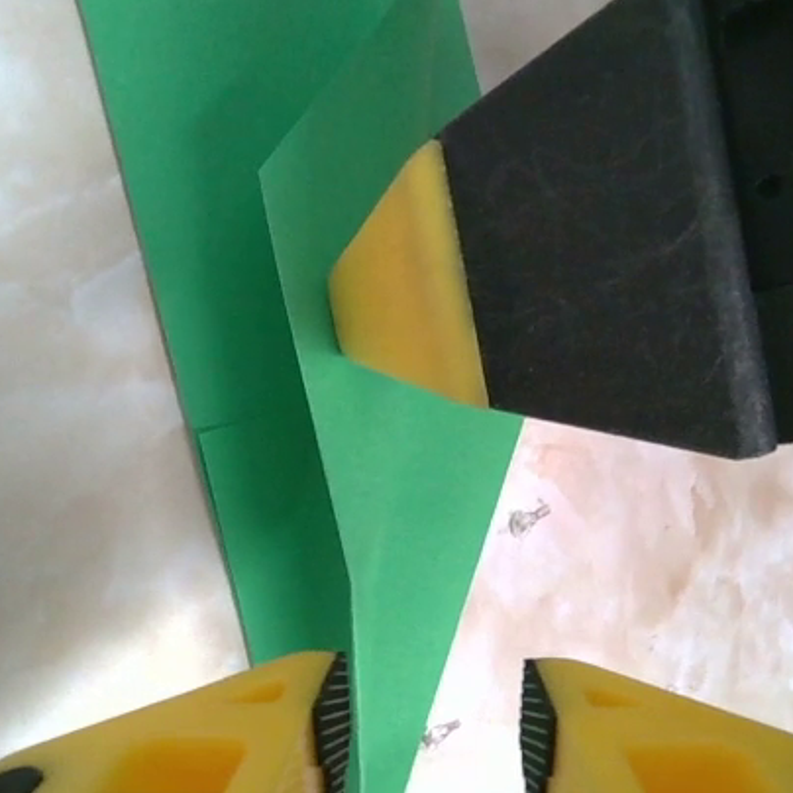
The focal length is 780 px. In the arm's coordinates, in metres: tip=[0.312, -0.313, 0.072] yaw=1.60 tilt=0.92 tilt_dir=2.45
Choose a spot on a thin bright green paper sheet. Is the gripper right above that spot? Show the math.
Thin bright green paper sheet: at (250, 52)
Going straight down, the gripper lands at: (227, 650)
Offset right in the image ≈ -0.004 m
Offset up in the image ≈ 0.115 m
Image right, in the arm's axes = (cos(yaw), sin(yaw)) = (cos(1.60), sin(1.60)) = (-0.029, 1.000)
Image up, in the arm's axes = (-sin(yaw), cos(yaw)) = (-1.000, -0.029)
Move = offset right × image right + offset up × image up = -0.004 × (-0.029, 1.000) + 0.115 × (-1.000, -0.029) = (-0.115, -0.007) m
New position = tip + move = (0.312, -0.313) + (-0.115, -0.007) = (0.197, -0.320) m
Distance to move = √((-0.115)² + (-0.007)²) = 0.115 m
Lined up (within 0.02 m)? 0.115 ≥ 0.02, so no
